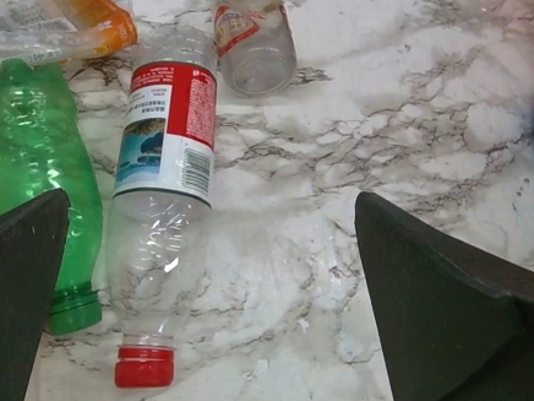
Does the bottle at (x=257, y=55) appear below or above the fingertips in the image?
above
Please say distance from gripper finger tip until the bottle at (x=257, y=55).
about 8.5 in
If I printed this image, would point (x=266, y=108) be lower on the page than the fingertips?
no
